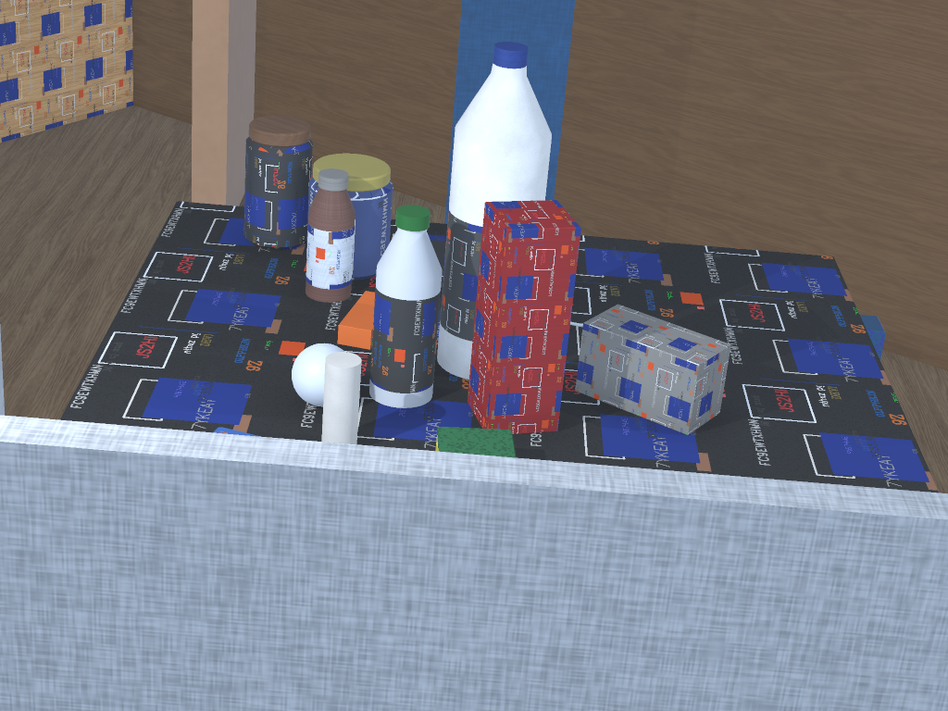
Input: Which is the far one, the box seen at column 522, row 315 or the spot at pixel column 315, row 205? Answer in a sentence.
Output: Of the box seen at column 522, row 315 and the spot at pixel column 315, row 205, the one sitting further away is the spot at pixel column 315, row 205.
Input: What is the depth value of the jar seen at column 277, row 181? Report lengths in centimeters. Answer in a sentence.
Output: The camera's distance to the jar seen at column 277, row 181 comes out to 175cm.
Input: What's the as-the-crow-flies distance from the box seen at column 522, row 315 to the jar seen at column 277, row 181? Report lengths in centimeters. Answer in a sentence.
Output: The actual distance between the box seen at column 522, row 315 and the jar seen at column 277, row 181 is close to 45cm.
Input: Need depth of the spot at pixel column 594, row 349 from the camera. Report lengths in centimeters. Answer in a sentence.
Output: In this image, the depth of the spot at pixel column 594, row 349 is roughly 152cm.
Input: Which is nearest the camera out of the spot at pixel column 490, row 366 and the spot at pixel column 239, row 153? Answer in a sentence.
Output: Between the spot at pixel column 490, row 366 and the spot at pixel column 239, row 153, the lens is nearest to the spot at pixel column 490, row 366.
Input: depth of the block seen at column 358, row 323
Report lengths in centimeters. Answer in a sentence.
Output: The estimated depth of the block seen at column 358, row 323 from the camera is 159cm.
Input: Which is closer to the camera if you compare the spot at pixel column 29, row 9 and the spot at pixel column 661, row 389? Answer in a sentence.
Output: Between the spot at pixel column 29, row 9 and the spot at pixel column 661, row 389, the one closer to the camera is the spot at pixel column 661, row 389.
